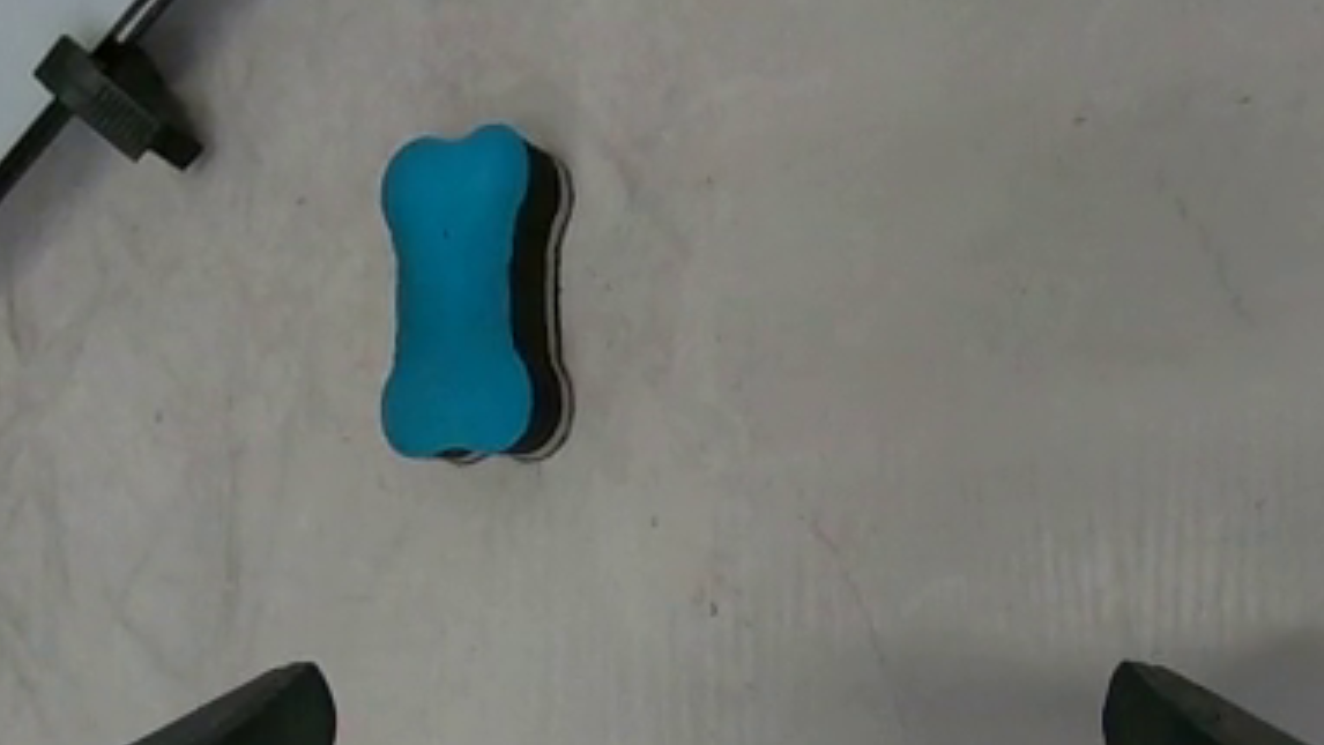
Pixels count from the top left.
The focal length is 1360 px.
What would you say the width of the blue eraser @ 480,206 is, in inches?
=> 1.4 in
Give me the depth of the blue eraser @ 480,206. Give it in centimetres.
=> 29.4 cm
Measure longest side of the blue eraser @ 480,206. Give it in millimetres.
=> 72 mm
